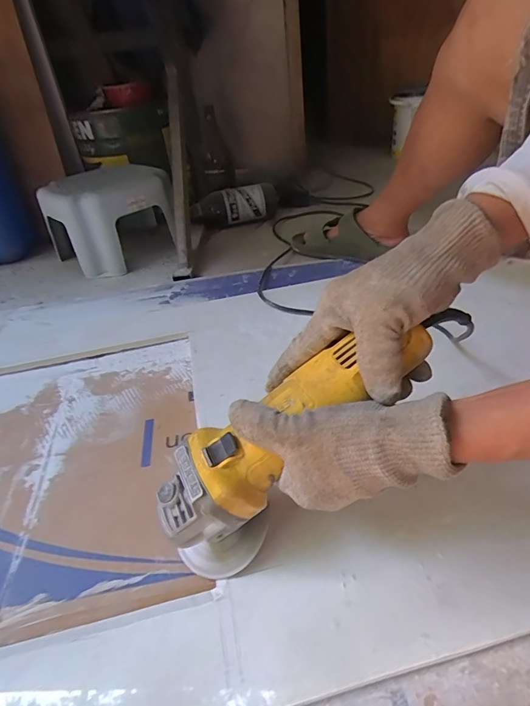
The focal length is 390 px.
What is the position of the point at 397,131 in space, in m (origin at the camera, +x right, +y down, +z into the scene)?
(0.479, -0.803, 1.413)

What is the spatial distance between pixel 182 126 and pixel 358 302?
83.0cm

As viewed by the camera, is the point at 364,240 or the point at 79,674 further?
the point at 364,240

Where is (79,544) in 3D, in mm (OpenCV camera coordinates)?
(-186, 191, 390)

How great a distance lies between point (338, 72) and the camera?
5.031 ft

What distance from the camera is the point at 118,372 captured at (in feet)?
1.954

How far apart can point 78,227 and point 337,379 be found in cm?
76.9

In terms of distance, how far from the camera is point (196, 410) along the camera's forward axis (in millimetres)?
518

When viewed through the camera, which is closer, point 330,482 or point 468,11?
point 330,482

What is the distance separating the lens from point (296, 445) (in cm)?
25.8

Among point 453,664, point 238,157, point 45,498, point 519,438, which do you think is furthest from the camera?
point 238,157

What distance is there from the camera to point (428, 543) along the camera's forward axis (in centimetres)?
35.0

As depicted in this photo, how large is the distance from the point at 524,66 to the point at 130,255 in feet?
2.818

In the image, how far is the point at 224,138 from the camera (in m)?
1.095

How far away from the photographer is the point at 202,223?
1.032m

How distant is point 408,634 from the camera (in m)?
0.300

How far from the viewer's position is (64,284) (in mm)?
879

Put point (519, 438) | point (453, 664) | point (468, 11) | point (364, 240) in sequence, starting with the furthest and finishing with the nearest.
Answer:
point (364, 240), point (468, 11), point (453, 664), point (519, 438)

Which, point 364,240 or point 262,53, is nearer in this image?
point 364,240

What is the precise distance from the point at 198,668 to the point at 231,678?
0.026 metres

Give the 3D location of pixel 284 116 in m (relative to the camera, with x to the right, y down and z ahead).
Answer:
(0.062, -0.771, 1.269)

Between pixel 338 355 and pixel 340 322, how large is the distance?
0.082 feet

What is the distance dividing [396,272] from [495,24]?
0.906 ft
